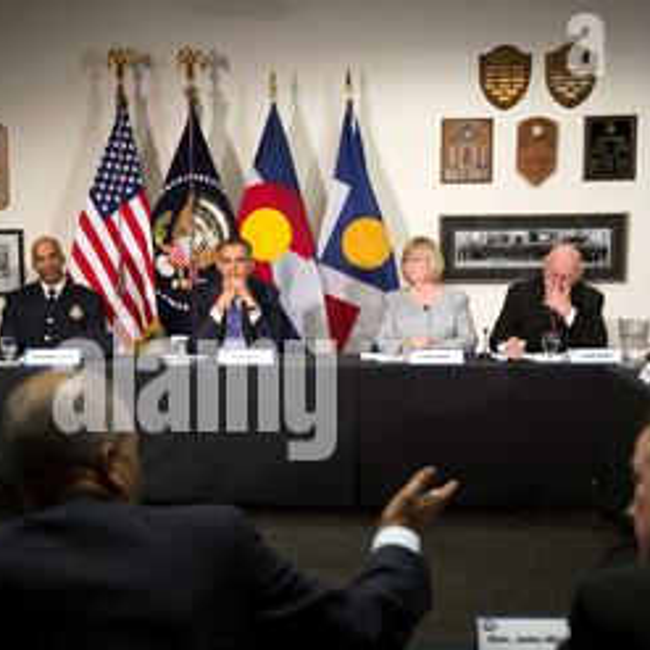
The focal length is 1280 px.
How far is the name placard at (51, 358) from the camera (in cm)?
561.7
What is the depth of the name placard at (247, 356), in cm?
549.0
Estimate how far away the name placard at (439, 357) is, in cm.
549.2
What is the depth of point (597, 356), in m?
5.49
